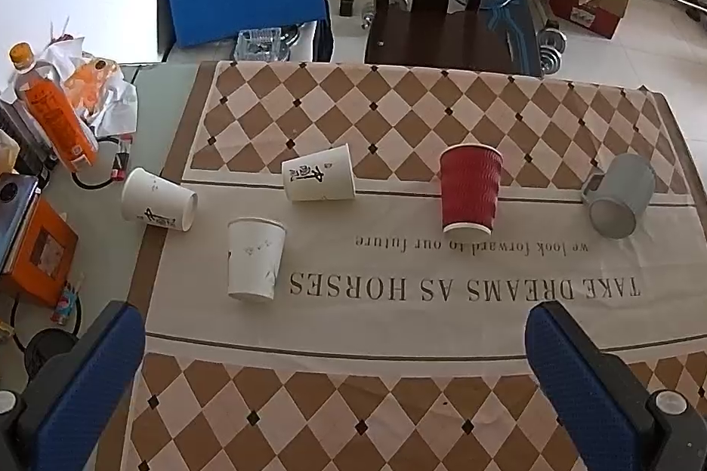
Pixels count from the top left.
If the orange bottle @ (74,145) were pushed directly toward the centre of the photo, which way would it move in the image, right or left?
right
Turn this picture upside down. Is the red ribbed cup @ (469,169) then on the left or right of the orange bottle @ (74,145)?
left
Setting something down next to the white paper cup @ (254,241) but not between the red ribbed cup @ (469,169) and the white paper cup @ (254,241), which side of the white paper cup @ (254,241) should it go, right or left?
left
